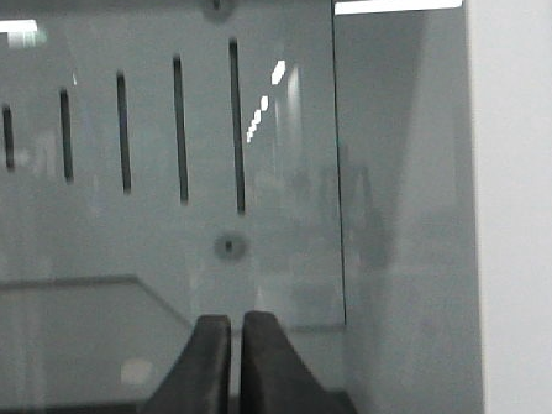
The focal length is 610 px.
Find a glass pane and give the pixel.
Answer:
(395, 177)

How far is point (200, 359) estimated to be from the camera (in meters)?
0.095

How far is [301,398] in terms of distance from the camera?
0.279ft

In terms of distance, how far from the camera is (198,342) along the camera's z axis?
0.333 ft

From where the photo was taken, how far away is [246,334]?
0.106 meters
